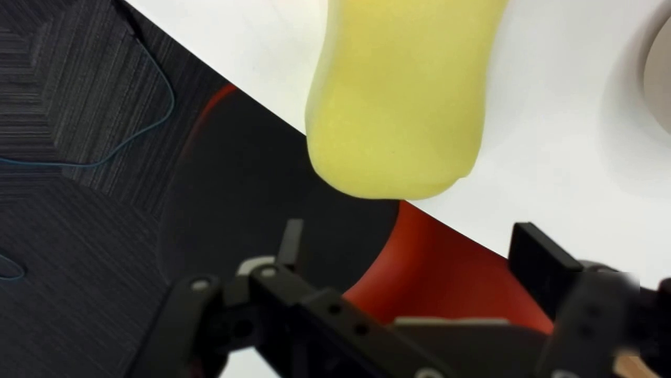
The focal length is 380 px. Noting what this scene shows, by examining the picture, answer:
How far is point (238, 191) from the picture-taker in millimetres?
682

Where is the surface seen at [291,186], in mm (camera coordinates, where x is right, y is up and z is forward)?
(-80, 6, 687)

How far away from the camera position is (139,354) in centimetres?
8.3

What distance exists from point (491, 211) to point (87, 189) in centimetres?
115.5

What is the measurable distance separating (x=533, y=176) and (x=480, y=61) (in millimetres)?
173

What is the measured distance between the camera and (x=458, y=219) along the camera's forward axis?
383 mm

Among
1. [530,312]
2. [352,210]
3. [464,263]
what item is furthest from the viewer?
[352,210]

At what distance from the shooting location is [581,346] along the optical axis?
0.077 metres

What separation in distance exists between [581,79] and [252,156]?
482 mm

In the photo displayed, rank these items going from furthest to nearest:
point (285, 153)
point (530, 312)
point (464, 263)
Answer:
point (285, 153) > point (464, 263) > point (530, 312)

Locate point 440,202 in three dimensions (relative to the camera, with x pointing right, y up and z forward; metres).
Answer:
(0.100, -0.013, 0.373)

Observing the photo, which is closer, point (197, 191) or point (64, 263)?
point (197, 191)

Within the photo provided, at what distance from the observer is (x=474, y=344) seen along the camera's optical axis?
88 mm

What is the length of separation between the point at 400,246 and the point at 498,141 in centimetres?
44.7

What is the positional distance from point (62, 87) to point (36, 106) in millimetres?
93

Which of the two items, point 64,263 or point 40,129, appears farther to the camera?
point 64,263

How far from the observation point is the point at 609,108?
345mm

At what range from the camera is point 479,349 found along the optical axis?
0.284ft

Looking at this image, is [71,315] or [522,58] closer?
[522,58]

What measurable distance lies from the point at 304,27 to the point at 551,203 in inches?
11.45

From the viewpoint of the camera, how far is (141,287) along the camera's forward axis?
4.222 feet

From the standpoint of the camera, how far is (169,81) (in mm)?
1019

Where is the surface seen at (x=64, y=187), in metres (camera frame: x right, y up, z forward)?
(-0.792, 0.005, 1.119)
